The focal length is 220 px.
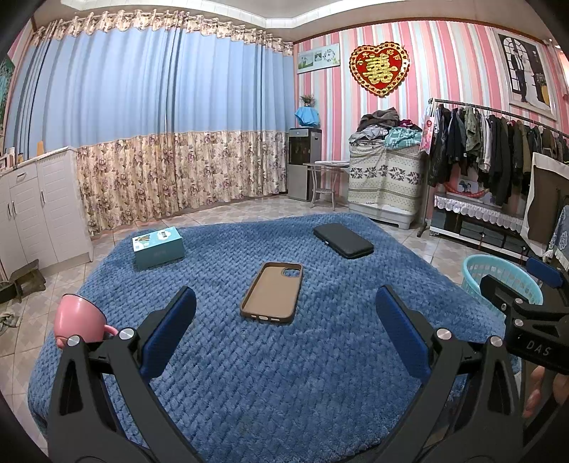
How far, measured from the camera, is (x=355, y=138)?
2.074 metres

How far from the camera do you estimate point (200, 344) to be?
0.226 m

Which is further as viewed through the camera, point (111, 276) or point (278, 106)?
point (278, 106)

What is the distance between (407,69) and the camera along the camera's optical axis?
5.823ft

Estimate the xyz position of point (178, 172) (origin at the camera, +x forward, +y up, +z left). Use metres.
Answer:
(2.228, 0.611, 1.195)

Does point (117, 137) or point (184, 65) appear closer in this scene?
point (117, 137)

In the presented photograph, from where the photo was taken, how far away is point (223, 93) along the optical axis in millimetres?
2266

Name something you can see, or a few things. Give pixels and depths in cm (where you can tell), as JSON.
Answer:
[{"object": "pink cup", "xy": [79, 319]}, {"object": "light blue basket", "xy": [498, 272]}, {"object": "teal box", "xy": [157, 248], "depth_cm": 38.4}, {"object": "brown phone case", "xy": [272, 292], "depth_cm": 33.2}, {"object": "black flat case", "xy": [343, 240], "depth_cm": 48.2}, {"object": "water dispenser", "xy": [302, 160]}]

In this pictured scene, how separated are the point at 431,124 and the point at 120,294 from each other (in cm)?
226.1

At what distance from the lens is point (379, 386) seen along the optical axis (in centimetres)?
16.7

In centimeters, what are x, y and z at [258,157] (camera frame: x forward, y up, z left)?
(289.1, 93.3, 36.2)

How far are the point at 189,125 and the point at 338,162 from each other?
1840mm

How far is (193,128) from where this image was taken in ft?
7.158

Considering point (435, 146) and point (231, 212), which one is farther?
point (231, 212)

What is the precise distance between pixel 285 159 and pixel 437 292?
3.088m

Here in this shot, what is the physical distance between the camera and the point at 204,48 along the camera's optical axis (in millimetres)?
1873

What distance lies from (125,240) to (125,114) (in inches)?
78.66

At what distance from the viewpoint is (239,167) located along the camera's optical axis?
9.067 feet
